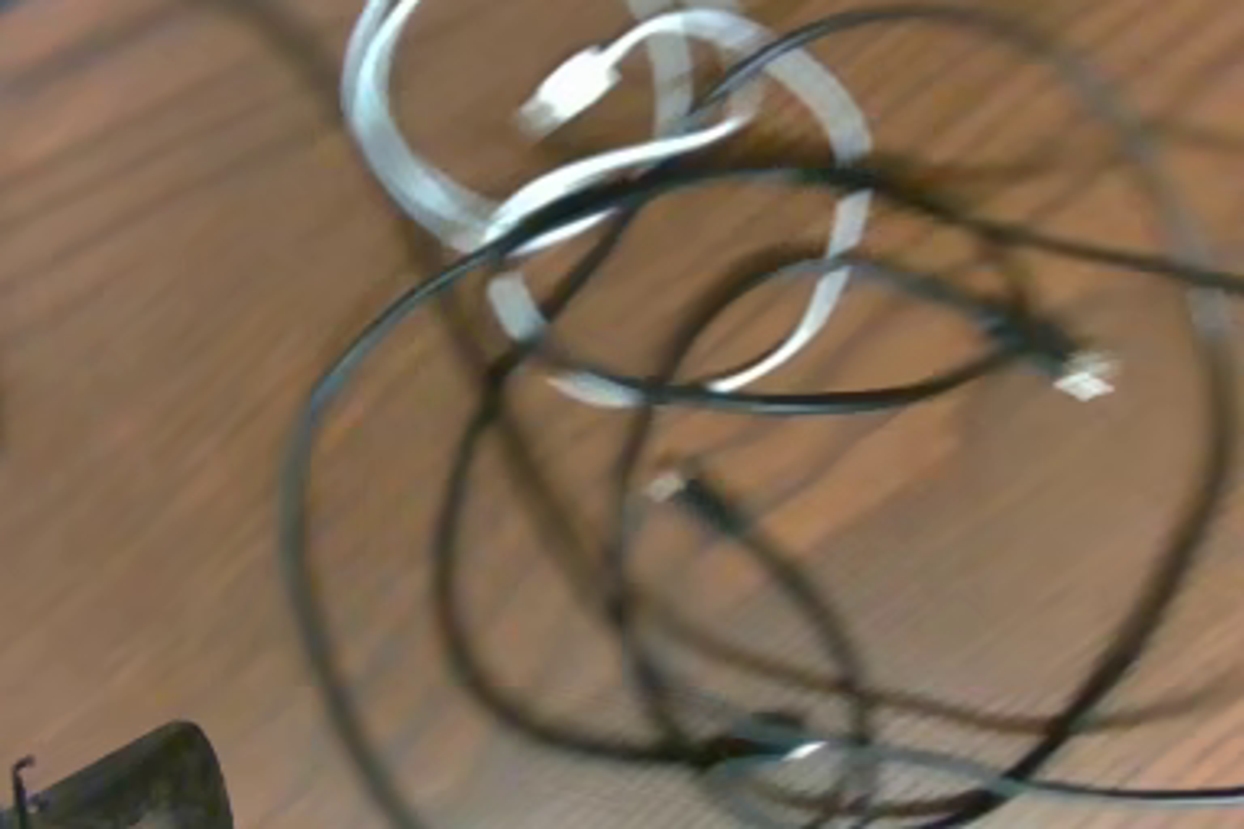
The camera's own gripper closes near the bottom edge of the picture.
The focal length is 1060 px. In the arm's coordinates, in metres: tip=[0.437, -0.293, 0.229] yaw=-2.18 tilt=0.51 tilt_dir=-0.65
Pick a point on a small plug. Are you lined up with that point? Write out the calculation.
Small plug: pixel (584, 79)
Where the gripper would land: (701, 607)
Offset right in the image ≈ -0.039 m
Offset up in the image ≈ 0.166 m
Image right, in the arm's axes = (cos(yaw), sin(yaw)) = (cos(-2.18), sin(-2.18)) = (-0.572, -0.820)
Image up, in the arm's axes = (-sin(yaw), cos(yaw)) = (0.820, -0.572)
Move = offset right × image right + offset up × image up = -0.039 × (-0.572, -0.820) + 0.166 × (0.820, -0.572) = (0.158, -0.063) m
Target = tip + move = (0.437, -0.293) + (0.158, -0.063) = (0.595, -0.356) m
Distance to move = √(0.158² + (-0.063)²) = 0.170 m
Lined up (within 0.02 m)? 0.170 ≥ 0.02, so no
